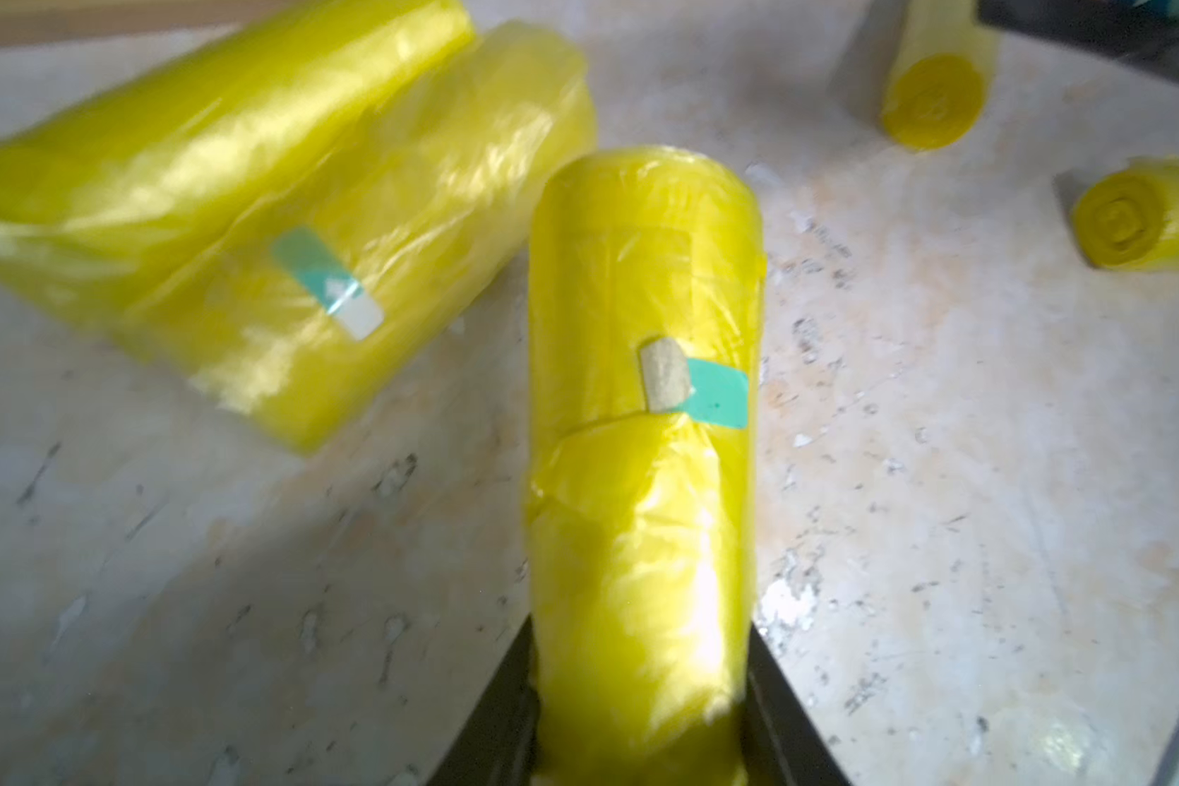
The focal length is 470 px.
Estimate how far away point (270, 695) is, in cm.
12.8
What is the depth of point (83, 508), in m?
0.129
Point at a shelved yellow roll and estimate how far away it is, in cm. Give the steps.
Pixel: (942, 72)
Opposite edges: (903, 29), (995, 55)
Size in pixels = sqrt((995 - 903)^2 + (55 - 29)^2) = 96 px
Real size ≈ 5.2 cm
Depth = focal length * real size / size in pixels = 470 * 5.2 / 96 = 25.5 cm
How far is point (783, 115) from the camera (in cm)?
25.9
